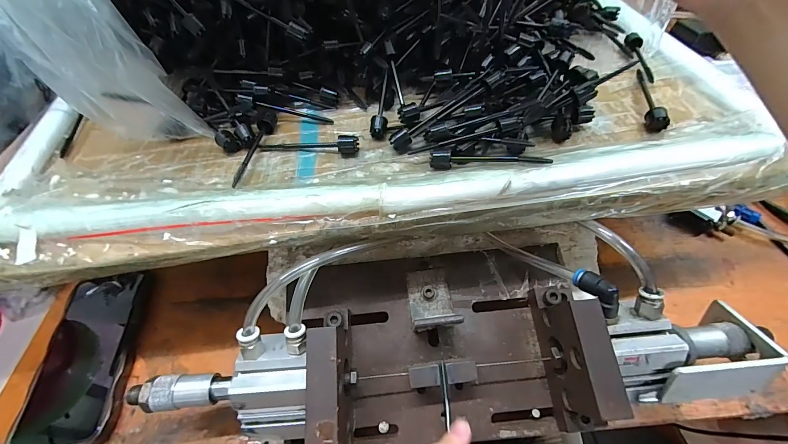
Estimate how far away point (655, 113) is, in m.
0.294
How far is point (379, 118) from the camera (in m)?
0.301
